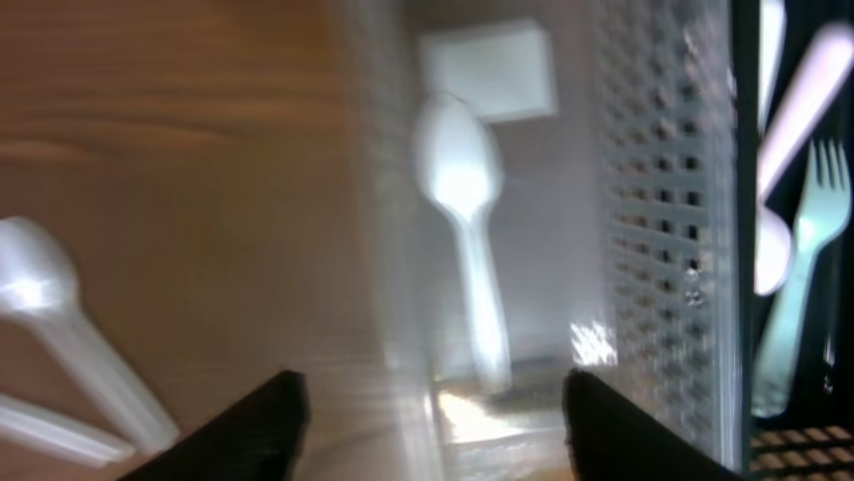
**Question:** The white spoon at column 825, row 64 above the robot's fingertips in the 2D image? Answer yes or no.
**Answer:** Yes

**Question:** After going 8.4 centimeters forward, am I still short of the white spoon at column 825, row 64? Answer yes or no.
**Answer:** Yes

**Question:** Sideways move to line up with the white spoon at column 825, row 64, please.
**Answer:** Right by 21 centimeters

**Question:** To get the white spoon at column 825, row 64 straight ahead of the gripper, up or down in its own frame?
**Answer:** Up

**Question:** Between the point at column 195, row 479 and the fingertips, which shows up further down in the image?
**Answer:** The point at column 195, row 479

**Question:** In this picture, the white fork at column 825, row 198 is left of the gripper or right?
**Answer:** Right

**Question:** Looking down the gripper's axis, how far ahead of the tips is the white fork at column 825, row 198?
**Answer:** 16 centimeters

